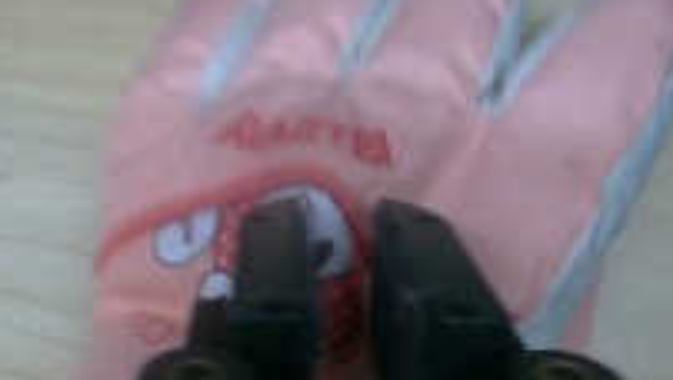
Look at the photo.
Next: point column 134, row 68 or the glove at column 394, row 165, which is closer to the camera?
Answer:
the glove at column 394, row 165
For this image, determine the depth of point column 234, row 375.
Answer:
0.070 m
what is distance between point column 634, row 368 and the glove at column 394, row 165
Answer:
0.069 m
What's the length of the vector from point column 351, row 95 to point column 38, row 288?
Answer:
0.080 m
I want to know how far point column 134, row 68 is from point column 661, row 115.
Answer:
0.121 m
From point column 234, row 375, how far is point column 664, row 25?
Answer:
0.123 m
Depth of point column 351, row 95 from the viewer?
Answer:
0.148 m
